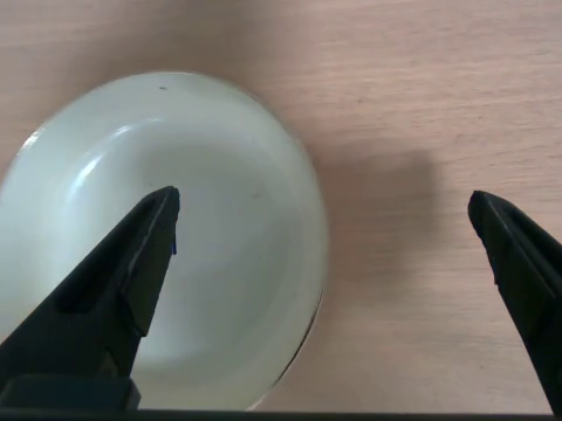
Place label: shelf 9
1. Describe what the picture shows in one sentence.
A round, pale, glossy dish sits on a wood-grain surface, with the two dark fingers of a gripper reaching in from the lower left and the right.
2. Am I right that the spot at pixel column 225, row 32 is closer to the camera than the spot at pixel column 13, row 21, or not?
Yes.
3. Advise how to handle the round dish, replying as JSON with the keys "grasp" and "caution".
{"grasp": "pinch the rim with one finger inside and one outside", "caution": "close gently, as the glossy surface may be slippery"}
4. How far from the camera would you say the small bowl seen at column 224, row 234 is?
15.4 centimeters.
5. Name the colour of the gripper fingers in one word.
Black
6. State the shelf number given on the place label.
Shelf 9
